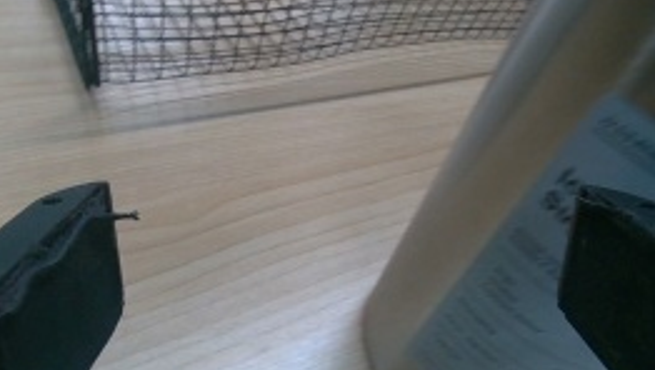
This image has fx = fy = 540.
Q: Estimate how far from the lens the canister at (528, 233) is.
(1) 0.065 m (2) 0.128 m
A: (2)
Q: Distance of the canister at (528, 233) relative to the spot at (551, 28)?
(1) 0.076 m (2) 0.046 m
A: (2)
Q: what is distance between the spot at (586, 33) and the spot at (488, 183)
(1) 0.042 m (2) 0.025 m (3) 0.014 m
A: (1)
